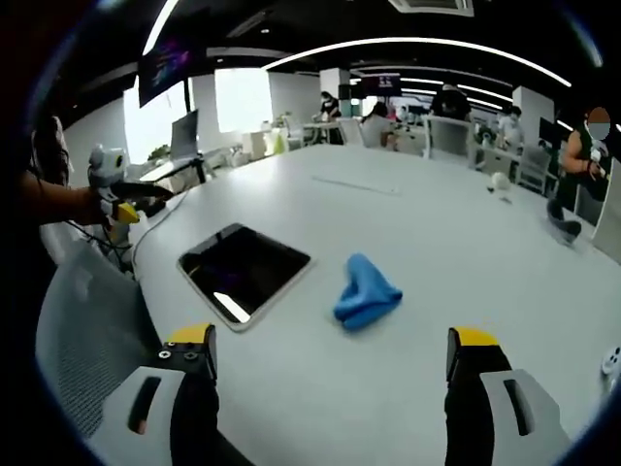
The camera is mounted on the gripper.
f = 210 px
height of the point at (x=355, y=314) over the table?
2.4 cm
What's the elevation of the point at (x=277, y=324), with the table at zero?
0.0 cm
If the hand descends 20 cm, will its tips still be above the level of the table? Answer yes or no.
no
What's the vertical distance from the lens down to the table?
20.8 cm
